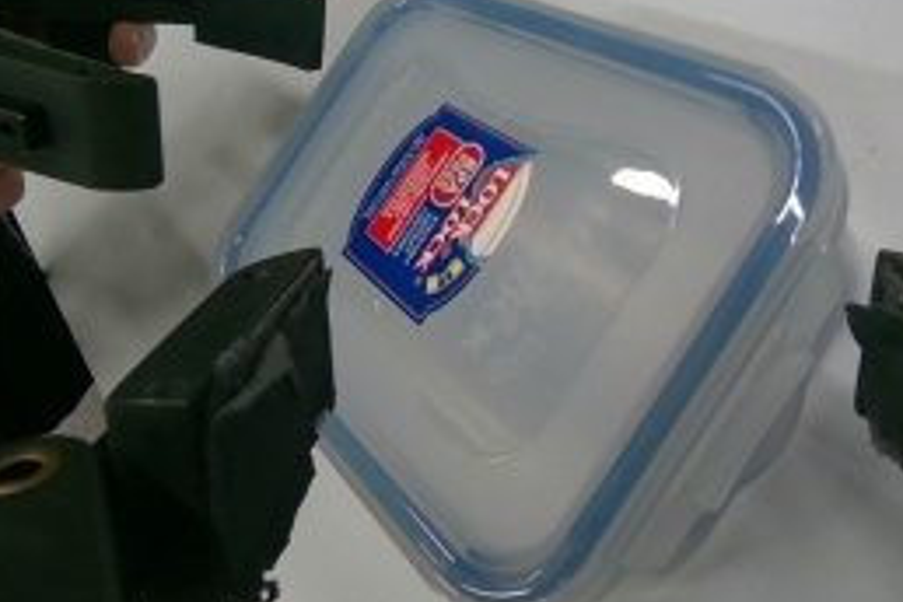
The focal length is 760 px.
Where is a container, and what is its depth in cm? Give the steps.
Location: (561, 183)
Edges: (386, 522), (688, 50)
Size in pixels = √((688 − 386)² + (522 − 50)²) = 560 px
True size ≈ 9.2 cm
Depth = focal length × true size ÷ size in pixels = 760 × 9.2 ÷ 560 = 12.5 cm
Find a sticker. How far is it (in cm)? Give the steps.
Location: (435, 211)
Edges: (379, 282), (497, 135)
Size in pixels = √((497 − 379)² + (282 − 135)²) = 189 px
True size ≈ 3.5 cm
Depth = focal length × true size ÷ size in pixels = 760 × 3.5 ÷ 189 = 14.1 cm
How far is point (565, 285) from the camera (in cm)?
11.9
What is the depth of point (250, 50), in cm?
21.6
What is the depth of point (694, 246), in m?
0.110
